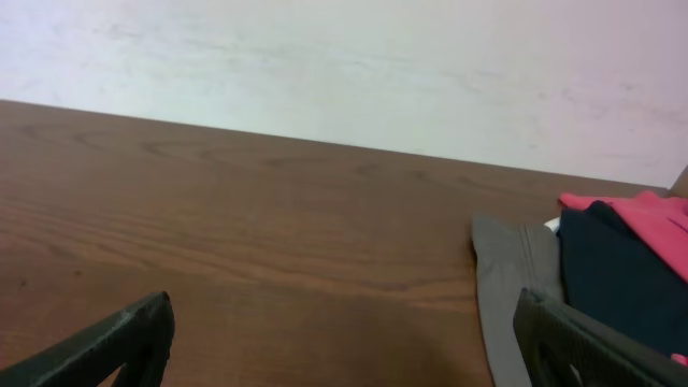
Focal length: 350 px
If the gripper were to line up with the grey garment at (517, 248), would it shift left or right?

right

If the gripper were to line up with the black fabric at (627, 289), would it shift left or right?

right

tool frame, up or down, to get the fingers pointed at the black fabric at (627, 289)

down

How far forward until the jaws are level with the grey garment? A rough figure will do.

roughly 24 cm

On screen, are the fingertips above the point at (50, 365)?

yes

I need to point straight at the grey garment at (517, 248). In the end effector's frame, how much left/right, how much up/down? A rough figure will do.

19 cm right, 14 cm down

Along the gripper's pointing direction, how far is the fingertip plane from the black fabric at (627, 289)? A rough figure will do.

roughly 18 cm

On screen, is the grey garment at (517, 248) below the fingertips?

no

